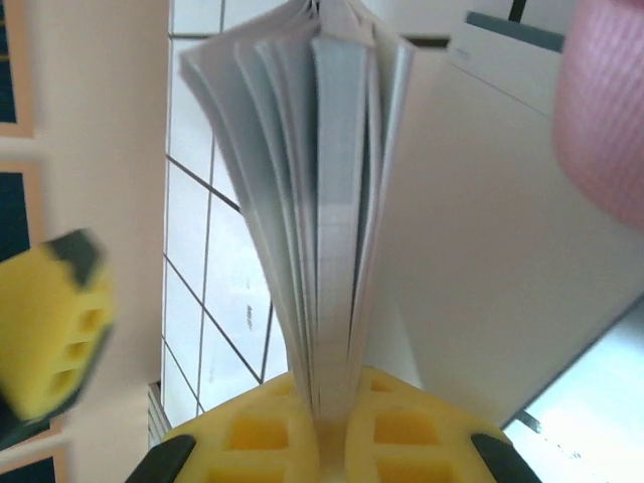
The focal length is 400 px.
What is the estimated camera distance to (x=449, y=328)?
5.31 inches

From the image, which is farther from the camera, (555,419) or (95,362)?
(95,362)

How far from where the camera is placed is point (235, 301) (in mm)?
273

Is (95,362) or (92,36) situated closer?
(95,362)

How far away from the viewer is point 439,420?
6.6 centimetres

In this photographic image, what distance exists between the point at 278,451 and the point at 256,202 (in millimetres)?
37

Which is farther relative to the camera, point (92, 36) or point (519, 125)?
point (92, 36)

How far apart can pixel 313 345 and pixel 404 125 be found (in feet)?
0.332

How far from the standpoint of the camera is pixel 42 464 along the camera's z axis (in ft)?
1.527

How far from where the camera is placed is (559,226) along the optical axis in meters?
0.104

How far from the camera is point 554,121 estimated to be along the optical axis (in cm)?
10.2

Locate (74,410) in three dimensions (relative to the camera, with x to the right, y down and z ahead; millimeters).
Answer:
(-288, 192, 459)

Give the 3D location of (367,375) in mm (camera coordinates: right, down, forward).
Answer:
(10, 27, 84)

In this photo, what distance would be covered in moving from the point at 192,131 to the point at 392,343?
23.6cm

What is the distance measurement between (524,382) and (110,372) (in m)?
0.480

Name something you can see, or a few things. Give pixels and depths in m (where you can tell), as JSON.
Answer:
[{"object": "bag", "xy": [609, 111]}, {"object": "notebook", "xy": [332, 201], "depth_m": 0.058}]

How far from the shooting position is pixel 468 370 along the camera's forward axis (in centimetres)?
13.1

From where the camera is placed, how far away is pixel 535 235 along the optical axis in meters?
0.109
